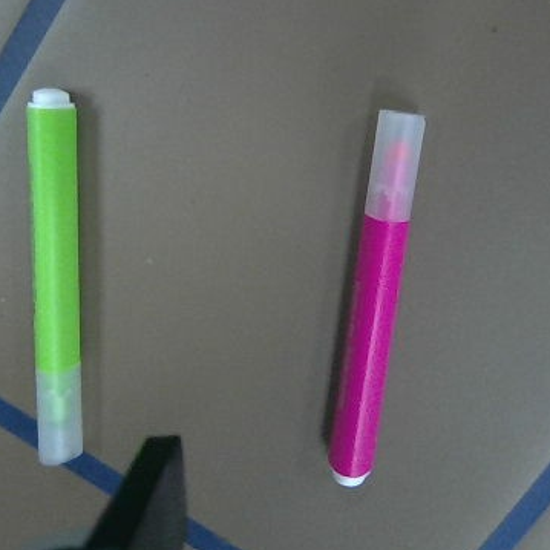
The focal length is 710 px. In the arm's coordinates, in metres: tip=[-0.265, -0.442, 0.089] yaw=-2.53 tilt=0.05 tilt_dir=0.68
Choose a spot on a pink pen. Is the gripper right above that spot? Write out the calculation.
Pink pen: pixel (399, 134)
Going straight down, the gripper lands at: (391, 334)
Gap right in the image ≈ 0.003 m
Gap up in the image ≈ 0.067 m
Image right, in the arm's axes = (cos(yaw), sin(yaw)) = (cos(-2.53), sin(-2.53)) = (-0.819, -0.574)
Image up, in the arm's axes = (-sin(yaw), cos(yaw)) = (0.574, -0.819)
Move = gap right × image right + gap up × image up = 0.003 × (-0.819, -0.574) + 0.067 × (0.574, -0.819) = (0.036, -0.057) m
Goal = tip + move = (-0.265, -0.442) + (0.036, -0.057) = (-0.229, -0.499) m
Length of the move = √(0.036² + (-0.057)²) = 0.067 m
Lined up (within 0.02 m)? 0.067 ≥ 0.02, so no
